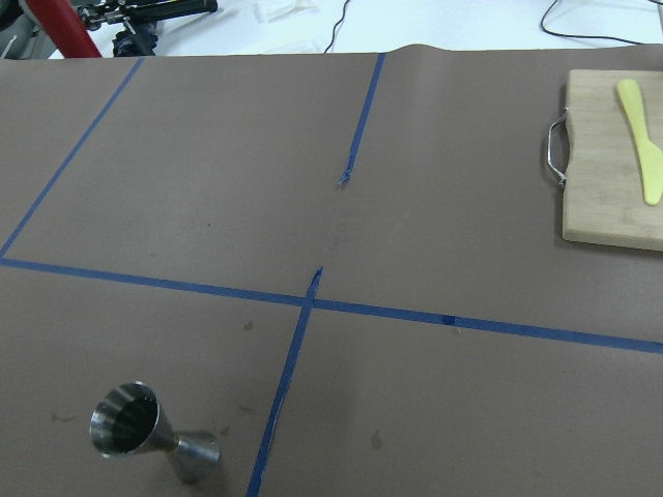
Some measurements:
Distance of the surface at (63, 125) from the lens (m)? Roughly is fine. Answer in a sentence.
The camera sees the surface at (63, 125) at a depth of 0.71 m.
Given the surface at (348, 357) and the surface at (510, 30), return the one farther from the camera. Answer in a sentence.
Of the surface at (348, 357) and the surface at (510, 30), the camera is farther from the surface at (510, 30).
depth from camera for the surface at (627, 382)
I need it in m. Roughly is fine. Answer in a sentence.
The camera is separated from the surface at (627, 382) by 0.38 m.
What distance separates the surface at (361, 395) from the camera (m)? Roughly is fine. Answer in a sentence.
The distance from the camera to the surface at (361, 395) is 0.41 m.
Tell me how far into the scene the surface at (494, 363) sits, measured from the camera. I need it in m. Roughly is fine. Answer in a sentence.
Along the camera's viewing axis, the surface at (494, 363) is 0.40 m out.
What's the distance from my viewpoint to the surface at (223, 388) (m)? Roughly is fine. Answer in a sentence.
Relative to the camera, the surface at (223, 388) sits at a depth of 0.44 m.
